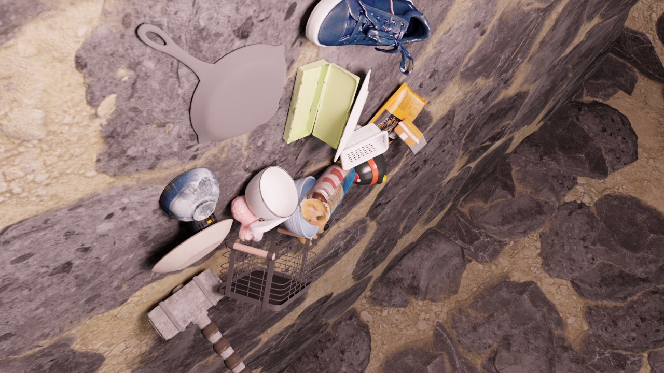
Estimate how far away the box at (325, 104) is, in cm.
94.6
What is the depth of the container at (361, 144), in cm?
117.3
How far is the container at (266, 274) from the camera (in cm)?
113.7
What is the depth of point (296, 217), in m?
1.12
